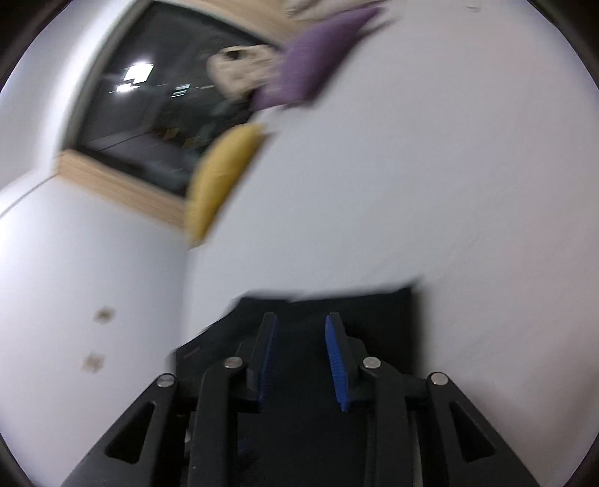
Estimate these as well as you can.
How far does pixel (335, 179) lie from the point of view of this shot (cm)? 26.8 centimeters
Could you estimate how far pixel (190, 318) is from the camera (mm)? 600 millimeters
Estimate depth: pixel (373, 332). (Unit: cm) 14.0 centimeters
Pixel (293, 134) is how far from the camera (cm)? 46.0 centimeters
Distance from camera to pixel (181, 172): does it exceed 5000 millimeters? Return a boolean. false
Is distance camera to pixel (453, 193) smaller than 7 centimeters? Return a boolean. false
